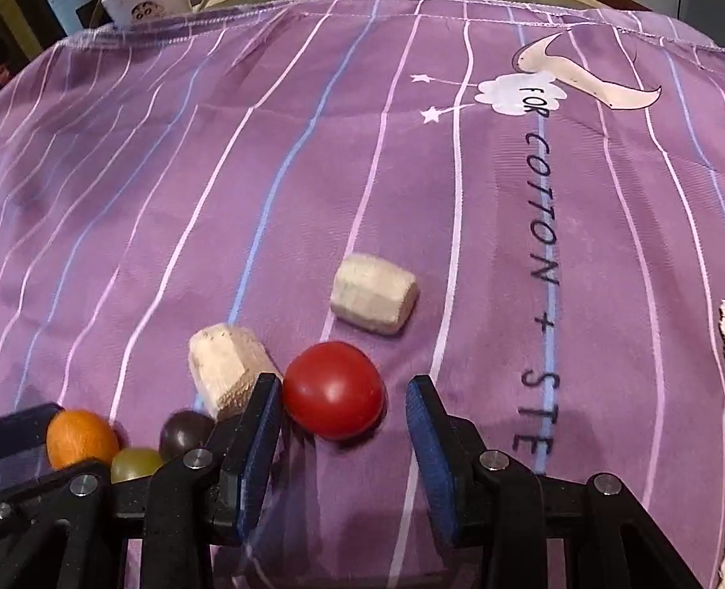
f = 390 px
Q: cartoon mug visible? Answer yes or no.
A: yes
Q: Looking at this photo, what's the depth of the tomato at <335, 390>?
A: roughly 12 centimetres
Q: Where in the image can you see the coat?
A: coat not visible
